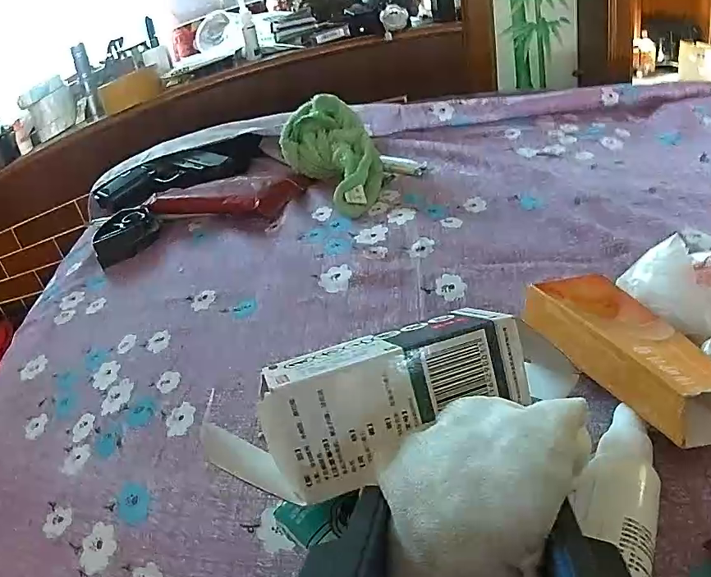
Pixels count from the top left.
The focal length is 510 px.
I'm trying to tell which is farther from the camera, the green cloth at [336, 151] or the white bottle at [620, 496].
the green cloth

Roughly how far is the crumpled white paper wad at [475, 480] from the white plastic bag at [689, 282] in the actual scene?
around 6.4 inches

Out of the white carton at [378, 389] and the white plastic bag at [689, 282], which one is the farther away?
the white plastic bag

Any idea how far the green cloth at [336, 151] is from the red packet at [220, 202]?
around 4.2 inches

Could you work out the distance between the point at [369, 276] and the orange box at [631, 349]?
around 6.7 inches

between the purple flowered cloth at [155, 333] and the orange box at [631, 349] which is further from camera
the purple flowered cloth

How far does the camera sit from the crumpled white paper wad at [475, 480]?
around 3.7 inches

